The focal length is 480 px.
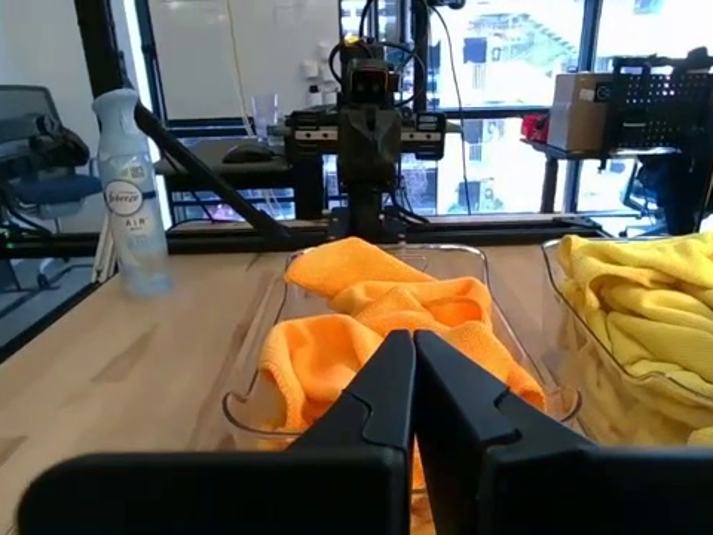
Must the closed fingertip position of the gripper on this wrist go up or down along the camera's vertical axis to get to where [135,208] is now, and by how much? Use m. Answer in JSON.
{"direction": "up", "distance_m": 0.085}

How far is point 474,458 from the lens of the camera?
62 millimetres

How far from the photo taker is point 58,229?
880mm

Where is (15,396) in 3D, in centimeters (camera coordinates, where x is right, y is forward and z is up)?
(-29.0, 41.1, -10.9)

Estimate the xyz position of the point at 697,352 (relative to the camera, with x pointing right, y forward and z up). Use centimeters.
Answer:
(20.5, 28.3, -5.1)

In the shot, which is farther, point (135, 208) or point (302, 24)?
point (302, 24)

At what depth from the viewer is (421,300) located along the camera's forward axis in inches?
14.46

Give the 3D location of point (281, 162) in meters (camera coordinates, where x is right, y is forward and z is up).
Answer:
(-0.174, 1.124, 0.243)

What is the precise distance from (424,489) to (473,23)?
2.933 metres

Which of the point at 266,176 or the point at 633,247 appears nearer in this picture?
the point at 633,247

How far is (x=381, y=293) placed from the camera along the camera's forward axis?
0.382 meters

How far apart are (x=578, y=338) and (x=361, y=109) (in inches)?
14.03

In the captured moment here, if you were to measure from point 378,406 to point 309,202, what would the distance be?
3.406 ft

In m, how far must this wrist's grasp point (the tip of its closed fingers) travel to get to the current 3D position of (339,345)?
0.212

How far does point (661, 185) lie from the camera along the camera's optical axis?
208.4 cm

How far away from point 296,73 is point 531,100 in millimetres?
1361

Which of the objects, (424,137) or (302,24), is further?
(302,24)

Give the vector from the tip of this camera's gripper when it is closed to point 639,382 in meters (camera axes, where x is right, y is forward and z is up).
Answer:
(0.164, 0.186, -0.053)

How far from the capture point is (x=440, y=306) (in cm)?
36.2

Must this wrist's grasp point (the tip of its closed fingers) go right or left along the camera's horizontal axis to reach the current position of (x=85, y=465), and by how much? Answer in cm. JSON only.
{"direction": "left", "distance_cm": 3.2}

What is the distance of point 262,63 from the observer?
8.680 ft

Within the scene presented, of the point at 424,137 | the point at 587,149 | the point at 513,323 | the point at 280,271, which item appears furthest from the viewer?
the point at 587,149

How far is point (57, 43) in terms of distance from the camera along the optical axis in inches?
96.75

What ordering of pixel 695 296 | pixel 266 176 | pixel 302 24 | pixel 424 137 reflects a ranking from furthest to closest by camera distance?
pixel 302 24 > pixel 266 176 > pixel 424 137 > pixel 695 296

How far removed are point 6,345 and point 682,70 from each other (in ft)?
7.193

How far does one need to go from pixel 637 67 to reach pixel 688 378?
193.2 centimetres

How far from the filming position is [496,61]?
274.4 cm
